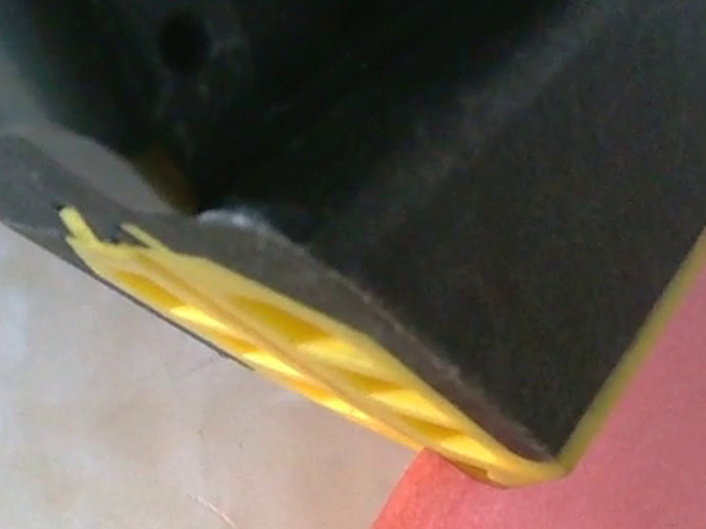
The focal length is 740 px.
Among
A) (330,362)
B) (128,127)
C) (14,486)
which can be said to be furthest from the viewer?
(14,486)

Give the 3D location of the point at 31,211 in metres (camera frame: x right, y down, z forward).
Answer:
(-0.027, -0.004, 0.065)

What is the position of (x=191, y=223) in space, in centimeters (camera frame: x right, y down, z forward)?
(-0.9, -0.2, 4.5)

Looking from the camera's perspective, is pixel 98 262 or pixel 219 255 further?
pixel 98 262

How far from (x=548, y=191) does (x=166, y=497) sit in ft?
0.34

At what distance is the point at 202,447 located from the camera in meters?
0.14

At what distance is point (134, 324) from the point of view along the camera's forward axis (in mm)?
147

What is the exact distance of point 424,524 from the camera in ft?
0.44

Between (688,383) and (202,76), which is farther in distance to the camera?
(688,383)

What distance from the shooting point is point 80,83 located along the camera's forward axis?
3.7 centimetres

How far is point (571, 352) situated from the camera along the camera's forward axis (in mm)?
59

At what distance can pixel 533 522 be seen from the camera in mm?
134

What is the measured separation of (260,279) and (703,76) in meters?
0.05

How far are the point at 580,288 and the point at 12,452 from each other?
114 millimetres

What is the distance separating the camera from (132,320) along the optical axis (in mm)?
147

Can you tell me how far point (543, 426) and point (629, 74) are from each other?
2.9 centimetres

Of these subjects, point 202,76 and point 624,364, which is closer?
point 202,76

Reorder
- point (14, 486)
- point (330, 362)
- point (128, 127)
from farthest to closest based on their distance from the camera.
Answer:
point (14, 486), point (330, 362), point (128, 127)

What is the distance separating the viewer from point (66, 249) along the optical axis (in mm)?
70

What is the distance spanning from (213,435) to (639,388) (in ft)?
0.28

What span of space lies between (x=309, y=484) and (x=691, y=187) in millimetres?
92

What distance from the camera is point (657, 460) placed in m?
0.14

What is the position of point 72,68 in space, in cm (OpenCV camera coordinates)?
(-1.3, -0.9, 3.7)
